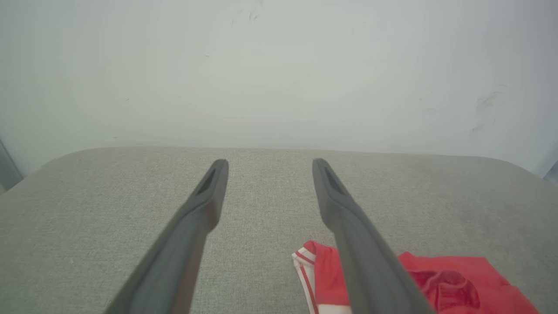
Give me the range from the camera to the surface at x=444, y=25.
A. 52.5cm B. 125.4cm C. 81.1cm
A.
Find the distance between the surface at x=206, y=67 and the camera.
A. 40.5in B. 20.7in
B.
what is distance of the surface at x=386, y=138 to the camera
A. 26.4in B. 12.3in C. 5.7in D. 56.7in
A.
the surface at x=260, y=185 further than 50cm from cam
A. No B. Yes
A.
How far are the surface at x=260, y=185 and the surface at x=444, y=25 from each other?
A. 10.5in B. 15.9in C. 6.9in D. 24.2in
D.
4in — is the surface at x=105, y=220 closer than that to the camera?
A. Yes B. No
B.
